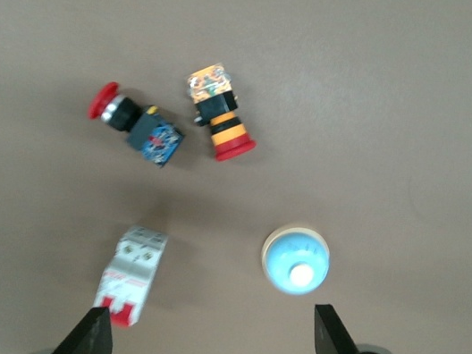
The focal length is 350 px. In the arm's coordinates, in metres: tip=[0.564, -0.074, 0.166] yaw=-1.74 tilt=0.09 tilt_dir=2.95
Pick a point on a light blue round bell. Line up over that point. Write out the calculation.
Light blue round bell: at (296, 251)
Going straight down, the gripper lands at: (222, 209)
Gap right in the image ~ 0.066 m
Gap up in the image ~ -0.030 m
Image right, in the arm's axes = (cos(yaw), sin(yaw)) = (cos(-1.74), sin(-1.74)) = (-0.168, -0.986)
Image up, in the arm's axes = (-sin(yaw), cos(yaw)) = (0.986, -0.168)
Move = gap right * image right + gap up * image up = 0.066 * (-0.168, -0.986) + (-0.030) * (0.986, -0.168) = (-0.041, -0.060) m
New position = tip + move = (0.564, -0.074) + (-0.041, -0.060) = (0.523, -0.134) m
Length of the move = sqrt((-0.041)**2 + (-0.060)**2) = 0.073 m
Lined up already (within 0.02 m)? 0.073 >= 0.02, so no
